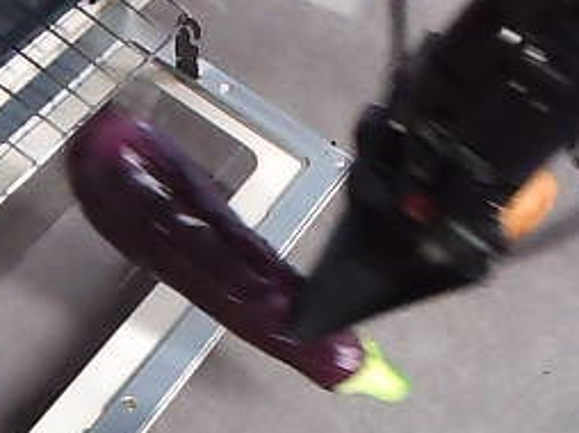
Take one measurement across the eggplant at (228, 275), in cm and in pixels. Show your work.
Physical span: about 3.7 cm
Edges: (199, 305), (263, 241)
Span in the image = sqrt((263 - 199)^2 + (305 - 241)^2) = 91 px
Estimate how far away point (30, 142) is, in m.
0.52
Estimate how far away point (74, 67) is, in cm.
55.3
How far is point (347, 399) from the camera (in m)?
0.55
